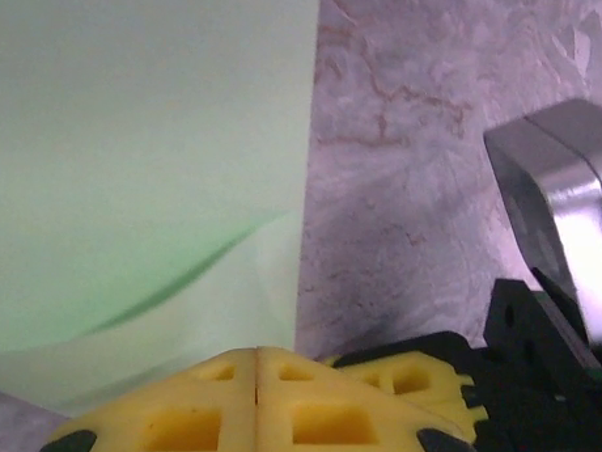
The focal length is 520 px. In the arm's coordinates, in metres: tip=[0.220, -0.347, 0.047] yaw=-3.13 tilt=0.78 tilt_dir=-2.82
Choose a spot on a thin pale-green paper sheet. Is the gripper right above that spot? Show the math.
Thin pale-green paper sheet: pixel (66, 68)
Where the gripper would land: (155, 316)
Error right in the picture ≈ -0.016 m
Error up in the picture ≈ 0.054 m
Picture right, in the arm's axes = (cos(yaw), sin(yaw)) = (cos(-3.13), sin(-3.13)) = (-1.000, -0.012)
Picture up, in the arm's axes = (-sin(yaw), cos(yaw)) = (0.012, -1.000)
Move = error right · picture right + error up · picture up = -0.016 · (-1.000, -0.012) + 0.054 · (0.012, -1.000) = (0.017, -0.054) m
Goal = tip + move = (0.220, -0.347) + (0.017, -0.054) = (0.237, -0.401) m
Distance to move = √(0.017² + (-0.054)²) = 0.057 m
Lined up (within 0.02 m)? 0.057 ≥ 0.02, so no
